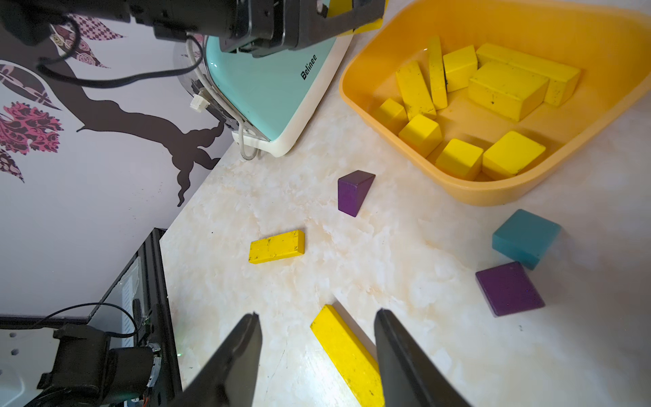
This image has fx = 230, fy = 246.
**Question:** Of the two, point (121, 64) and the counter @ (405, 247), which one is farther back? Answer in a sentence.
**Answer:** As for point (121, 64) and the counter @ (405, 247), the farther away is point (121, 64).

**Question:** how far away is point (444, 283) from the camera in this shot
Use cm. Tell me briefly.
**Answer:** Point (444, 283) lies at roughly 21.1 centimeters from the camera.

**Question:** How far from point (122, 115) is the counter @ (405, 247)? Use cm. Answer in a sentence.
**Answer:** The distance of the counter @ (405, 247) from point (122, 115) is about 56.2 centimeters.

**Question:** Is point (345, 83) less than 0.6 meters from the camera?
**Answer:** Yes

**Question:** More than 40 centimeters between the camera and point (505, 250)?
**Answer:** No

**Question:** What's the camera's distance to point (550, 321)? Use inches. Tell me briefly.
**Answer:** The depth of point (550, 321) is 6.6 inches.

